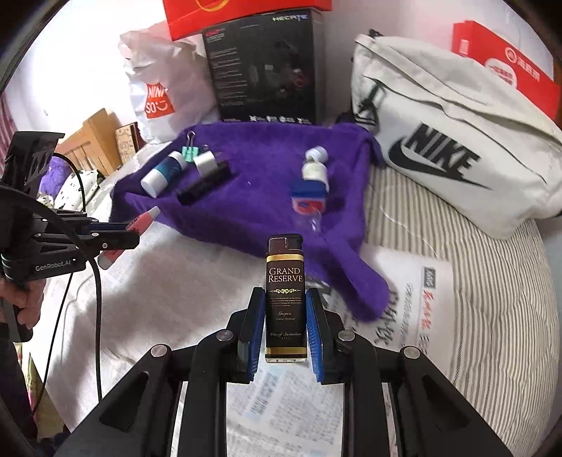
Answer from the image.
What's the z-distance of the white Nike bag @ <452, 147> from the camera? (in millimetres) 171
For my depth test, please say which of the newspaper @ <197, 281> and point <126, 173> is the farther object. point <126, 173>
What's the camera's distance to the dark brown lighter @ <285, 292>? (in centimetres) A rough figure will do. 12
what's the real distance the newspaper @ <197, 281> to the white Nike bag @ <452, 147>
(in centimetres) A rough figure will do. 31
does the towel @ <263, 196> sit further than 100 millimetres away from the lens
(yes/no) Yes
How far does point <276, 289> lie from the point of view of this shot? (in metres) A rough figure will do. 0.12
